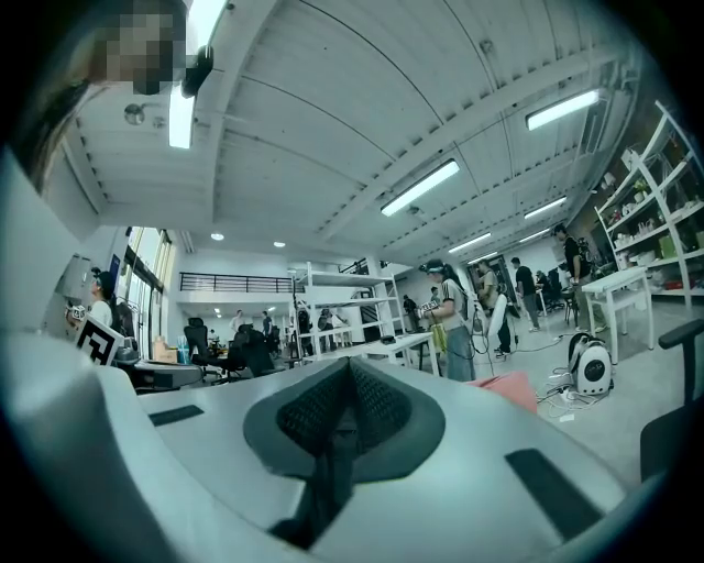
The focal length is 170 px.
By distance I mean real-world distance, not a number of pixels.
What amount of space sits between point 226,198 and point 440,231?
15.028ft

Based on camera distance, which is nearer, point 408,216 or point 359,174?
point 359,174

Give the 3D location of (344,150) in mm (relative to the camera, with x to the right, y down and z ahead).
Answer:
(-90, -1497, 1645)

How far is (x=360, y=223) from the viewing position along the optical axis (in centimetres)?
323.2

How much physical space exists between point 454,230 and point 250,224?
4.748 metres

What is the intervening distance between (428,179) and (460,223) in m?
2.602

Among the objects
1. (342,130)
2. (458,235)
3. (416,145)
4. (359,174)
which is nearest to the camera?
(342,130)

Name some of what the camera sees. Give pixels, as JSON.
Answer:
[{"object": "pink seat", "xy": [518, 388]}]

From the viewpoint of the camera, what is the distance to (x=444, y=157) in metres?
1.826

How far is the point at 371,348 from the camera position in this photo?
2080 mm

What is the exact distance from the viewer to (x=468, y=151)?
5.559ft

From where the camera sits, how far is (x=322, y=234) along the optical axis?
3.208 meters

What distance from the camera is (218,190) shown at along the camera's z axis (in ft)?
5.659

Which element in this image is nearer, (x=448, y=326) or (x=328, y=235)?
(x=448, y=326)

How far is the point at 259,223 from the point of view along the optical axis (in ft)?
8.595

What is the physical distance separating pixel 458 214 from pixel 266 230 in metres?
3.988

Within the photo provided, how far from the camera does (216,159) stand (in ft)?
3.845

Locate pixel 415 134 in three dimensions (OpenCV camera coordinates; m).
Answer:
(0.724, -1.673, 1.500)
